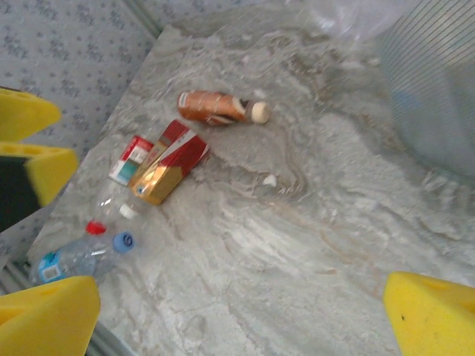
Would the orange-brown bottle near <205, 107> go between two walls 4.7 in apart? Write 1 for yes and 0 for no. 1
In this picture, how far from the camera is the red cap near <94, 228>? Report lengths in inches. About 19.7 in
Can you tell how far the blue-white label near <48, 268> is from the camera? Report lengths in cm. About 46.7 cm
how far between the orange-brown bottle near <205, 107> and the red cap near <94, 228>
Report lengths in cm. About 28.3 cm
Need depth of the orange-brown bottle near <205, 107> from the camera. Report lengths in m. About 0.484 m
